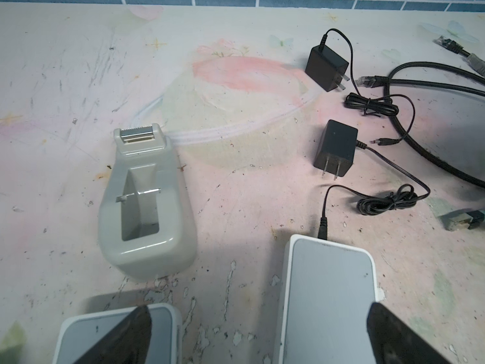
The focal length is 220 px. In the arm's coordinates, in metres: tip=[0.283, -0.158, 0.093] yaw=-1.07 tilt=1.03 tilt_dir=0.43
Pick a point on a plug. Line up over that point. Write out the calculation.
Plug: at (338, 141)
Spot straight below the gripper: (241, 323)
Gap right in the picture ≈ 0.096 m
Gap up in the picture ≈ 0.154 m
Picture right, in the arm's axes = (cos(yaw), sin(yaw)) = (cos(-1.07), sin(-1.07)) = (0.480, -0.877)
Picture up, in the arm's axes = (-sin(yaw), cos(yaw)) = (0.877, 0.480)
Move = gap right × picture right + gap up × picture up = 0.096 × (0.480, -0.877) + 0.154 × (0.877, 0.480) = (0.181, -0.010) m
Target = tip + move = (0.283, -0.158) + (0.181, -0.010) = (0.464, -0.168) m
Distance to move = √(0.181² + (-0.010)²) = 0.181 m
Lined up before moving (within 0.02 m)? 0.181 ≥ 0.02, so no
